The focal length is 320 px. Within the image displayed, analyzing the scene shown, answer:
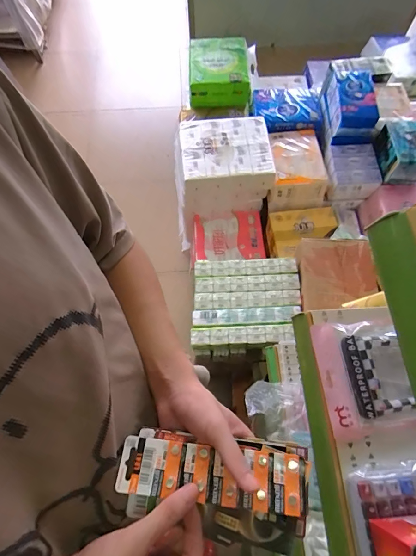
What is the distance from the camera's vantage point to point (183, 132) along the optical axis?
49.80 inches

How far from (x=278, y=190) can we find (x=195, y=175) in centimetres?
34.4

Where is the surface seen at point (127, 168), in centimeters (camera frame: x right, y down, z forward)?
(-50.8, -69.3, 203.1)

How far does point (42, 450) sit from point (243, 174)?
1.09 metres

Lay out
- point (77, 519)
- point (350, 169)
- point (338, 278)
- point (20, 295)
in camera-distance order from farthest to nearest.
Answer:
point (350, 169), point (338, 278), point (77, 519), point (20, 295)

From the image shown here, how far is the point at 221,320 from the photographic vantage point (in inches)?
36.99

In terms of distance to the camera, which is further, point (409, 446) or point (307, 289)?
point (307, 289)

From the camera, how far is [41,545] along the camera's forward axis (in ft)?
0.87

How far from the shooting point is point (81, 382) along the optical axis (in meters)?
0.27

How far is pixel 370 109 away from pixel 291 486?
1.33 metres

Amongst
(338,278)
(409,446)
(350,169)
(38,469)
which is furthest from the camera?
(350,169)

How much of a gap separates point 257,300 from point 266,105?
0.98 metres

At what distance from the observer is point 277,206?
1.36 meters

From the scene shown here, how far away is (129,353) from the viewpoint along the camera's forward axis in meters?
0.36

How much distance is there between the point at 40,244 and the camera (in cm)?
23.4

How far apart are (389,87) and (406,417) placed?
1.47 m

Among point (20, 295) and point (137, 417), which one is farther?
point (137, 417)

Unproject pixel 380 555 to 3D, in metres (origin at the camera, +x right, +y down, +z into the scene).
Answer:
(0.193, 0.309, 0.348)

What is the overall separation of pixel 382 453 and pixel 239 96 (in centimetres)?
160.2

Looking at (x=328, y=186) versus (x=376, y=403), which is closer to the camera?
(x=376, y=403)

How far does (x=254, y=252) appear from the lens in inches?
52.02

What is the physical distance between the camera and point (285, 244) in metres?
1.25

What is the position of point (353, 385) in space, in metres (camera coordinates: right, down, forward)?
(0.205, 0.151, 0.442)
